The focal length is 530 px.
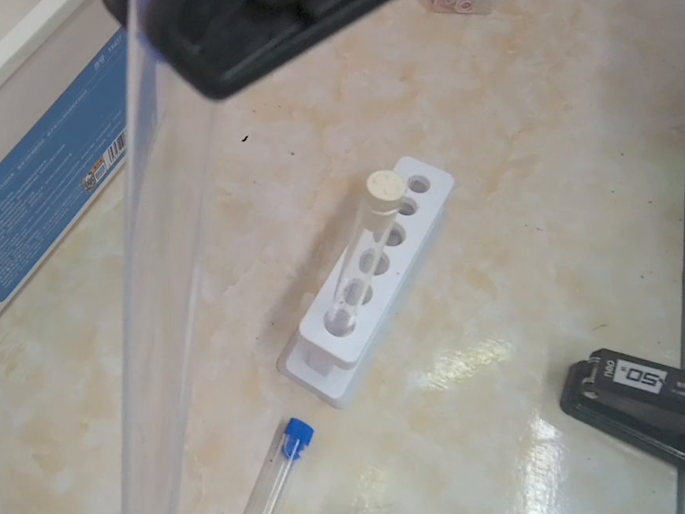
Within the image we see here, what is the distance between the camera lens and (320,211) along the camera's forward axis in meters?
0.415

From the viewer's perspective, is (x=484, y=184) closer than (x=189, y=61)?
No

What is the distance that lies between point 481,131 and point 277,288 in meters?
0.203

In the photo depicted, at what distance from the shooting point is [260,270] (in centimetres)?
38.5

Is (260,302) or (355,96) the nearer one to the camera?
(260,302)

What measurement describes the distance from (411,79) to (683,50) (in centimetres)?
20.1

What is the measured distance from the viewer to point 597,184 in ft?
1.493

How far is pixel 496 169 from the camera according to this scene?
452mm

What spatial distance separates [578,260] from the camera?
422mm

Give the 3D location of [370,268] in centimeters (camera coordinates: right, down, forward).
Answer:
(1.3, 0.7, 34.2)

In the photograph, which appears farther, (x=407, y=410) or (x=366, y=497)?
(x=407, y=410)

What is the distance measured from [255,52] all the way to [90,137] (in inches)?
12.63

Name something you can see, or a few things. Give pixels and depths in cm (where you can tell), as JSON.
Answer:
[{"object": "blue-capped tube", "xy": [160, 284]}, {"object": "white-capped tube", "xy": [375, 235]}, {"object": "white six-hole rack", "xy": [326, 357], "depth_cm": 31.5}]

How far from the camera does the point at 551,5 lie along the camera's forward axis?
0.546 metres

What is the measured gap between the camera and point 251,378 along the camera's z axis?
34.8 cm

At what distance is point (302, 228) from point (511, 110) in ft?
0.627

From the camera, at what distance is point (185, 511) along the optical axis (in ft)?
0.989

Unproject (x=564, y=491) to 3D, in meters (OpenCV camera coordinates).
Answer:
(0.113, 0.121, 0.348)
